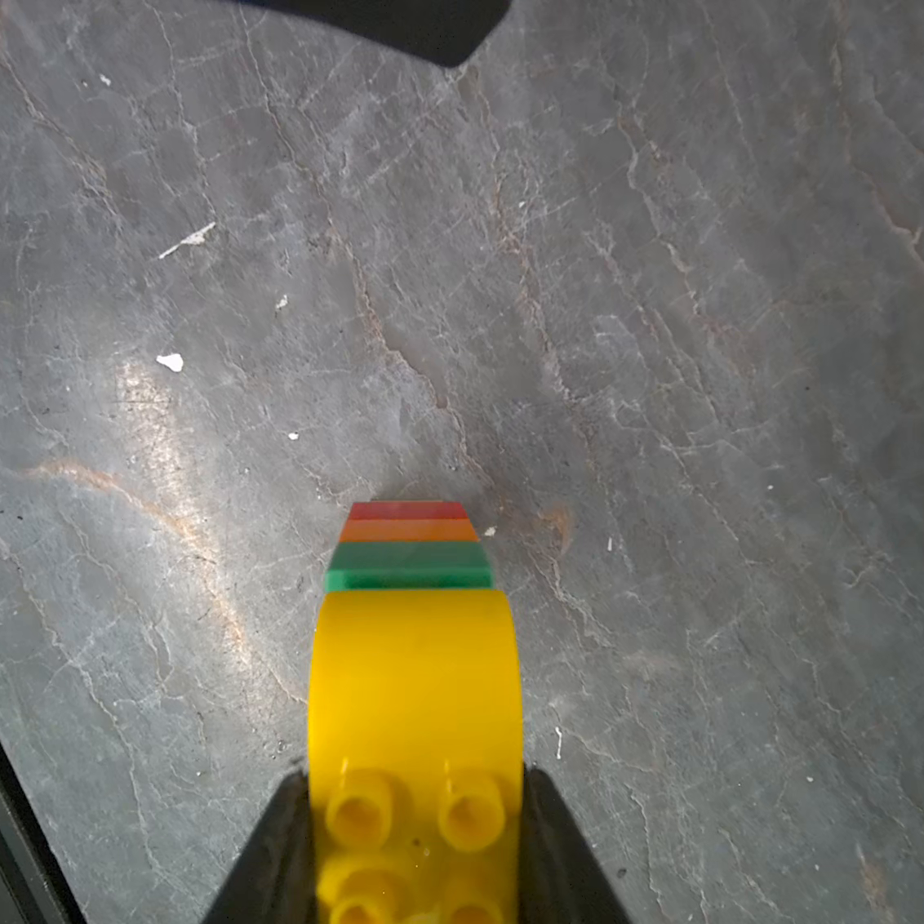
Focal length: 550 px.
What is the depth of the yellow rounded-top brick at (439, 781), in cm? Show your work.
Physical size ≈ 3.1 cm
Opposite edges: (309, 782), (521, 781)
Apparent size = sqrt((521 - 309)^2 + (782 - 781)^2) = 212 px
Distance from the camera = focal length * physical size / apparent size = 550 * 3.1 / 212 = 8.0 cm
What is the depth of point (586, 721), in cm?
25.4
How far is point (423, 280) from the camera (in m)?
0.219
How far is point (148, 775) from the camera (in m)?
0.256
